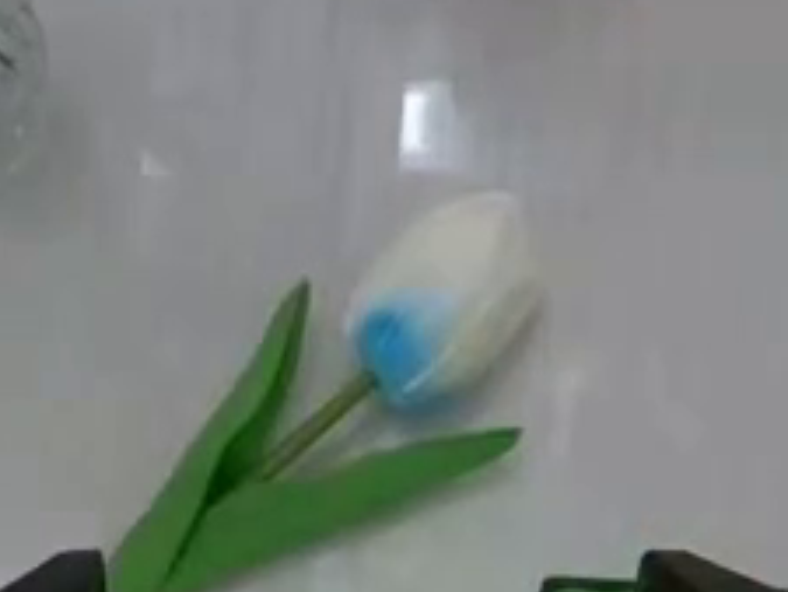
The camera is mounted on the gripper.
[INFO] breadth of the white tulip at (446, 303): 1.8 inches
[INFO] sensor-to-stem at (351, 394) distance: 10.1 inches
